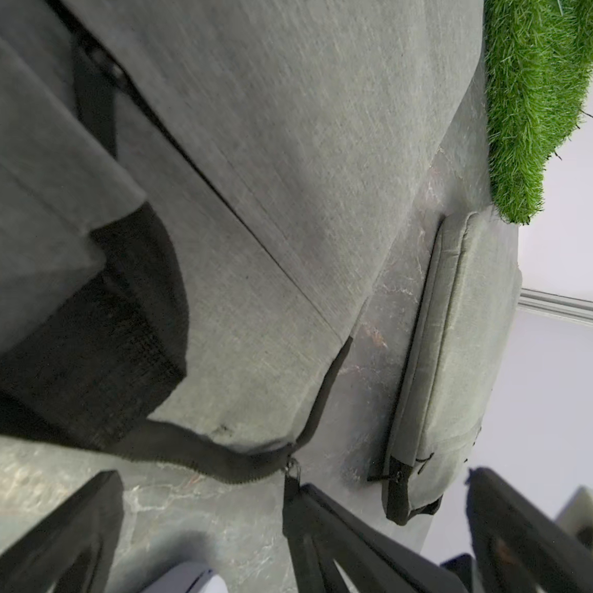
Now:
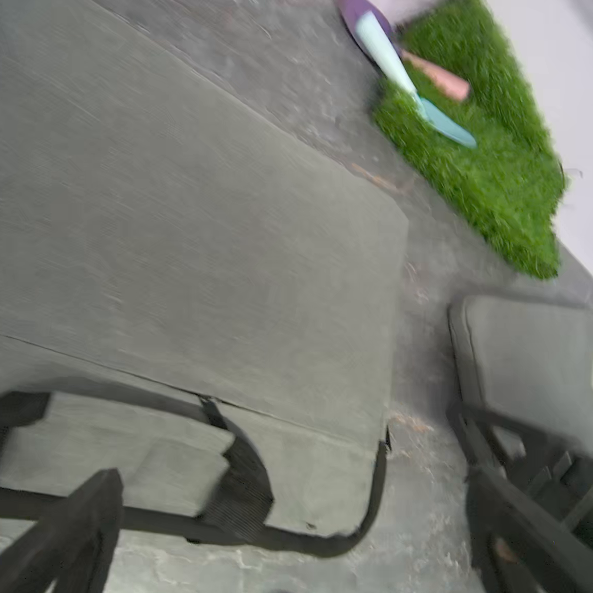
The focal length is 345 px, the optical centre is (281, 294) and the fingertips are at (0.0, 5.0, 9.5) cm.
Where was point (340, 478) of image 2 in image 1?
[294, 369]
